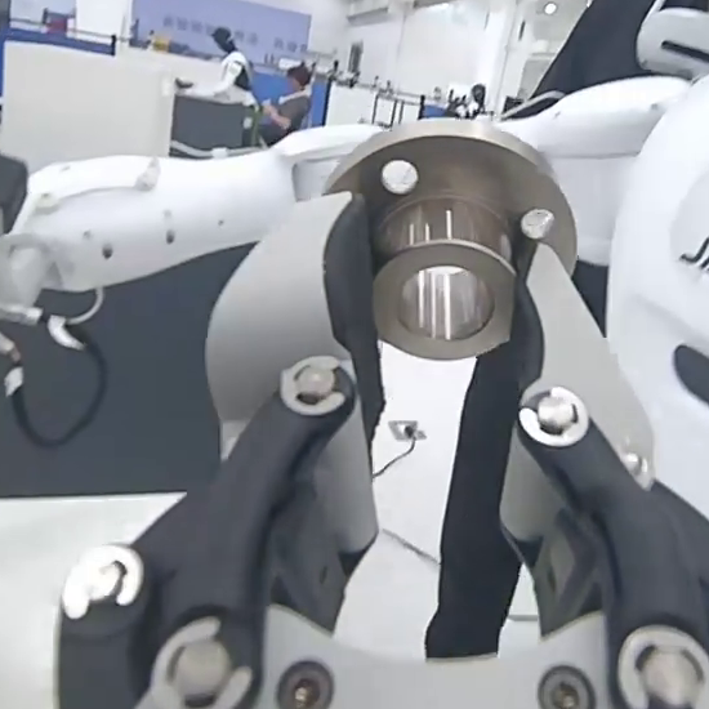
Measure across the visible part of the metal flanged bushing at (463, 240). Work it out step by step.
Physical size: about 4.9 cm
Edge pixels: (422, 121), (499, 343)
Apparent size = sqrt((499 - 422)^2 + (343 - 121)^2) = 235 px
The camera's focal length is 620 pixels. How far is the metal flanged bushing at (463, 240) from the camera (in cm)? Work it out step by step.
Distance = focal length * physical size / apparent size = 620 * 4.9 / 235 = 12.9 cm
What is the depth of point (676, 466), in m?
0.249
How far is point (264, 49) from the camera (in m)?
6.540
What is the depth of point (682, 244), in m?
0.243
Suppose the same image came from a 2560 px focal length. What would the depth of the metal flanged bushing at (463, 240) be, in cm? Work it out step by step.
Distance = focal length * physical size / apparent size = 2560 * 4.9 / 235 = 53.4 cm
